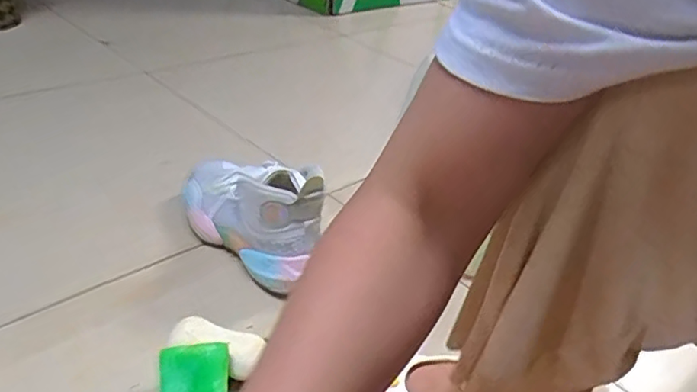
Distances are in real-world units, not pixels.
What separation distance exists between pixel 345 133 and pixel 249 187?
4.412 feet

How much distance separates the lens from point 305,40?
1.64 m

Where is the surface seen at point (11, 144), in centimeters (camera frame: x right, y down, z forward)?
(-69.9, -10.7, 118.7)

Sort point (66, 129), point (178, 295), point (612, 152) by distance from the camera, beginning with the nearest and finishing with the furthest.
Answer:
point (612, 152), point (178, 295), point (66, 129)

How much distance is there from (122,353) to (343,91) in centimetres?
141.3

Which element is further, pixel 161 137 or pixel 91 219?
pixel 161 137

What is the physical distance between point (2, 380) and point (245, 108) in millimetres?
1067

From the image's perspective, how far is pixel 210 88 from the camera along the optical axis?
55.17 inches

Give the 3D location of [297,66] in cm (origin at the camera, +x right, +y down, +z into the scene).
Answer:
(-14.9, -37.3, 165.4)

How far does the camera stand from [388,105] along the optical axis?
2142 millimetres

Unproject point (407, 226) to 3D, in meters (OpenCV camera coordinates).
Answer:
(0.030, 0.015, 0.289)

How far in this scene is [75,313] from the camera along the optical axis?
66.4 centimetres

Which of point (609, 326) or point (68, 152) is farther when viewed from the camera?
point (68, 152)

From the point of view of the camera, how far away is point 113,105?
1.27m

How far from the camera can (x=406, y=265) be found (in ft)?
0.94

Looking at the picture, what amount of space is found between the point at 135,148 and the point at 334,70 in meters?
0.71

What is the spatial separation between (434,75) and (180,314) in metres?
0.50

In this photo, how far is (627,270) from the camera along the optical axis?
30.2 centimetres

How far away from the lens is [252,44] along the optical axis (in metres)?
1.47

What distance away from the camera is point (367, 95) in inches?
79.88

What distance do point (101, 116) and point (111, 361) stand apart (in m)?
0.81

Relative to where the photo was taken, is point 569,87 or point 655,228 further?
point 655,228

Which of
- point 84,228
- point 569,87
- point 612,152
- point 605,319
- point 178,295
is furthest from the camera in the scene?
point 84,228
